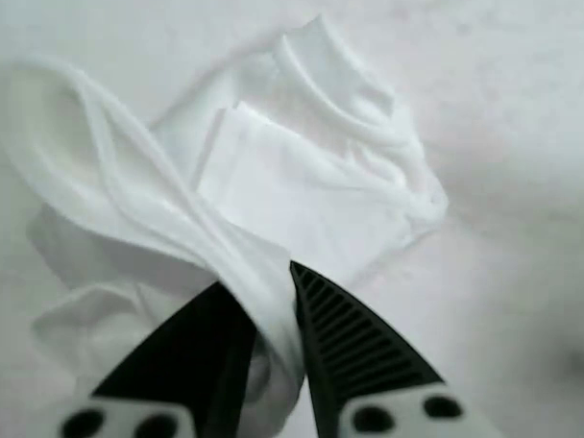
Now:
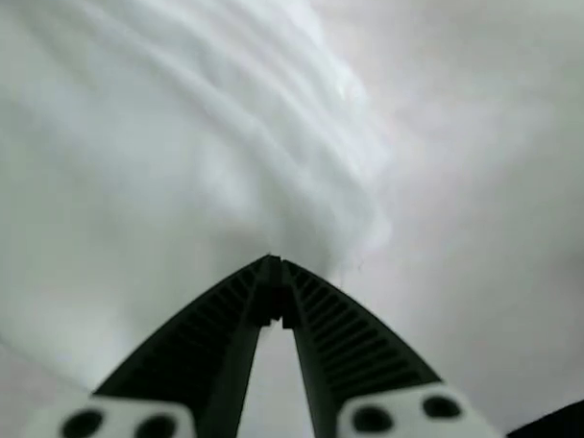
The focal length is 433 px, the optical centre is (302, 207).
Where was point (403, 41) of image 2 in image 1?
[468, 168]
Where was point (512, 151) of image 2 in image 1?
[541, 256]
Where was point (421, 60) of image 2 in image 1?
[479, 182]
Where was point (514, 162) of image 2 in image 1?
[542, 265]
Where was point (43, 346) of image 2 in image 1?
hidden
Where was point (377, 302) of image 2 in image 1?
hidden
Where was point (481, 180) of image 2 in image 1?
[517, 275]
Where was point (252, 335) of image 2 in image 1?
on the gripper
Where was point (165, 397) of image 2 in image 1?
on the gripper
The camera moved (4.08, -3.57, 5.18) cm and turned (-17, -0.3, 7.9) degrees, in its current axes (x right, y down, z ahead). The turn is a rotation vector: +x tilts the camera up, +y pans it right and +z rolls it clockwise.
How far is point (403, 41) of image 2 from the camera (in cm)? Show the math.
Same point in image 1: (468, 168)
Lens distortion: small
Corrected for the turn = (468, 168) rotated by (17, 0.3, -7.9) degrees = (468, 5)
Parallax in x = 468 - 403 = 65 px
Pixels from centre = 468 - 302 = 166 px
Depth = (focal length × move right - pixels from centre × move ahead) / parallax = (433 × 4.08 - 166 × 5.18) / 65 = (1766.64 - 859.88) / 65 = 906.76 / 65 = 14.0 cm
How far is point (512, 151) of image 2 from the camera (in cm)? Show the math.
Same point in image 1: (541, 256)
Lens distortion: small
Corrected for the turn = (541, 256) rotated by (17, 0.3, -7.9) degrees = (545, 92)
Parallax in y = 92 - 151 = -59 px
Pixels from centre = 92 - 207 = -115 px
Depth = (focal length × move down - pixels from centre × move ahead) / parallax = (433 × (-3.57) - (-115) × 5.18) / (-59) = (-1545.81 - (-595.7)) / (-59) = -950.11 / (-59) = 16.1 cm
